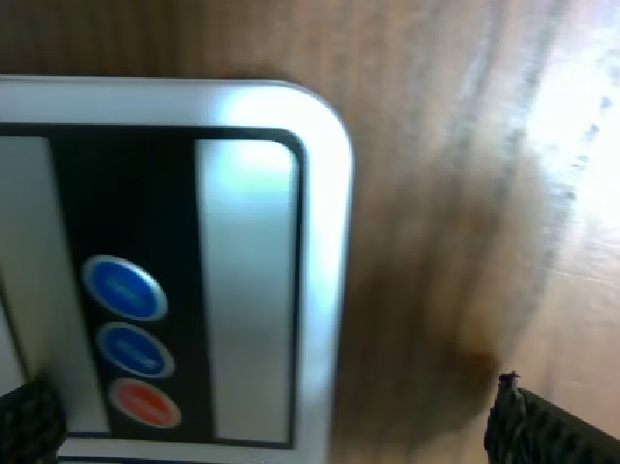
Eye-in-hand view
How close are the fingertips to the blue button located at (x=124, y=288), distance-wise?
A) 66 millimetres
B) 15 millimetres
C) 25 millimetres
D) 41 millimetres
-> D
In the eye-in-hand camera, how far vertically is the scale located at (x=89, y=224) from the gripper's approach line?
A) down by 43 millimetres
B) up by 43 millimetres
-> B
How far laterally do the gripper fingers have to travel to be aligned with the scale located at (x=89, y=224)?
A) left by 31 millimetres
B) right by 31 millimetres
-> A
